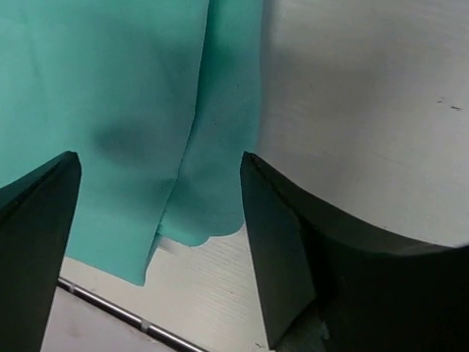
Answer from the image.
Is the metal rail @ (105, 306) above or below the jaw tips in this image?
below
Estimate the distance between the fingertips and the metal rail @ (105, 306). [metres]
0.21 m
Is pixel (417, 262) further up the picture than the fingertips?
no
